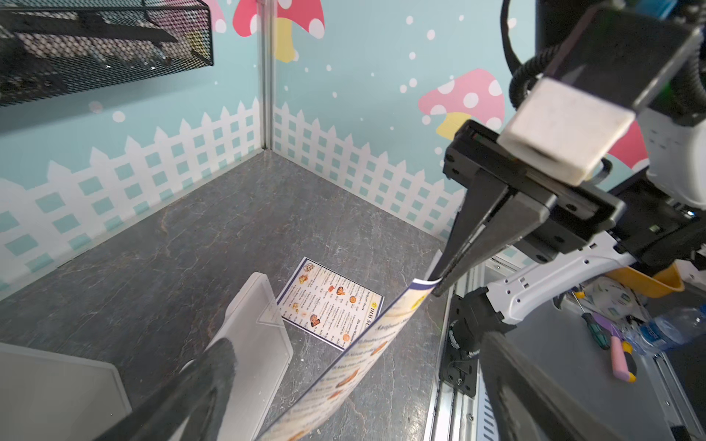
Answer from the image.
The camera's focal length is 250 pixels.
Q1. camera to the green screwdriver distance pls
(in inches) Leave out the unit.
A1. 24.5

